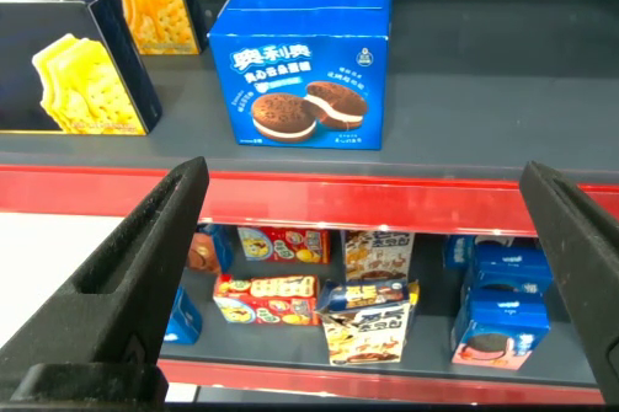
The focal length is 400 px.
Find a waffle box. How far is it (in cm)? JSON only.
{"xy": [300, 30], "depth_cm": 21.8}
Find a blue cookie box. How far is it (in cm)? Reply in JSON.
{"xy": [182, 331], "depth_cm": 56.7}
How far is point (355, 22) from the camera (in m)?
0.223
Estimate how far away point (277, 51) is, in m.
0.221
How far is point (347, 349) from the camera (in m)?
0.535
